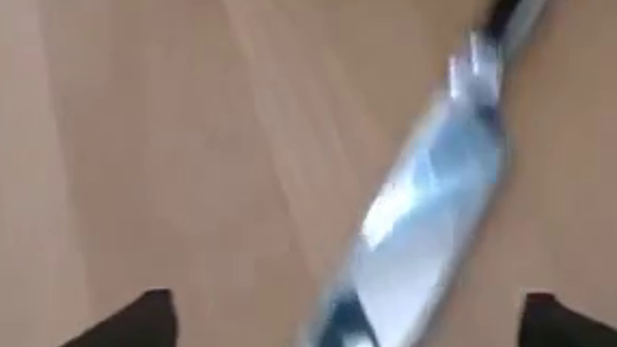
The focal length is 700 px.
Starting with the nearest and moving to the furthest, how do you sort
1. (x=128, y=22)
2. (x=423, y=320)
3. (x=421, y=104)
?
(x=423, y=320) < (x=421, y=104) < (x=128, y=22)

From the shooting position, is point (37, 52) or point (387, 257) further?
point (37, 52)

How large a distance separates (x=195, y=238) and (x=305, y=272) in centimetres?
2.6

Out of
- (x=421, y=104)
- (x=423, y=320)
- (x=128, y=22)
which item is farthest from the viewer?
(x=128, y=22)

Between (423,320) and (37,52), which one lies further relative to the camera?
(37,52)

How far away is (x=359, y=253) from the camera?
145mm

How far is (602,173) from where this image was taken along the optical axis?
0.14 m

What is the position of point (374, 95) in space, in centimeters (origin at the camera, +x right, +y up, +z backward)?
(1.5, 1.8, -16.2)

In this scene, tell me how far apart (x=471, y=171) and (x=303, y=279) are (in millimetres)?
42

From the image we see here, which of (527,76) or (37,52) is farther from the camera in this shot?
(37,52)

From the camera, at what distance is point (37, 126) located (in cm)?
17.5

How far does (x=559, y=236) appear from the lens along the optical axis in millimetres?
140

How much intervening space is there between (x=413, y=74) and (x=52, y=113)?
0.09 m

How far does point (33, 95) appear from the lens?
0.18 meters

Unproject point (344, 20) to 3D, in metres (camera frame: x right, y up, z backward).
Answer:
(0.009, 0.037, -0.172)

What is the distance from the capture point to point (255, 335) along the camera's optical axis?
0.14m

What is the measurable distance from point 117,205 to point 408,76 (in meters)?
0.07

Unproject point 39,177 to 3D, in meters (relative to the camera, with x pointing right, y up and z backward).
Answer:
(-0.065, -0.001, -0.168)

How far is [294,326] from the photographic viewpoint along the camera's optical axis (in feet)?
0.46

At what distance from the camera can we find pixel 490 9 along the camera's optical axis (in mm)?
165

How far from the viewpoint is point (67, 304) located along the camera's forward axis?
15.2 centimetres

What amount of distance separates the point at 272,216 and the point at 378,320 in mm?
33

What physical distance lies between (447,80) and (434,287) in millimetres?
49
